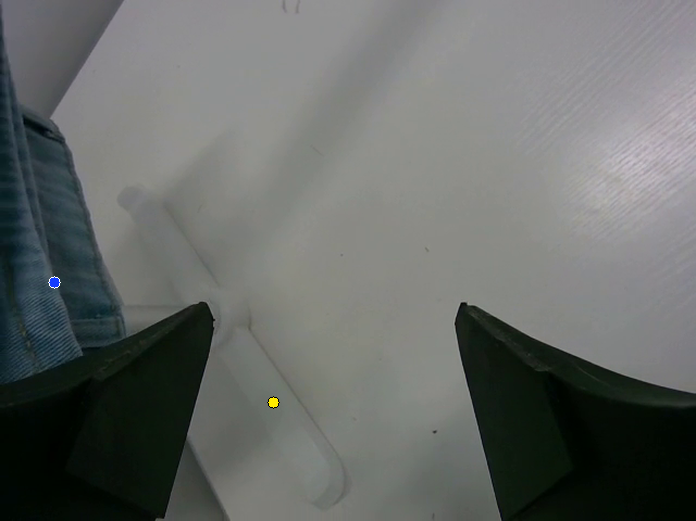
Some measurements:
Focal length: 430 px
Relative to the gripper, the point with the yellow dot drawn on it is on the left.
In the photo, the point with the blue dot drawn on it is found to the left of the gripper.
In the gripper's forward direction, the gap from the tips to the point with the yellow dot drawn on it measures 5.7 cm.
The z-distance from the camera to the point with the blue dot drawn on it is 16.3 cm.
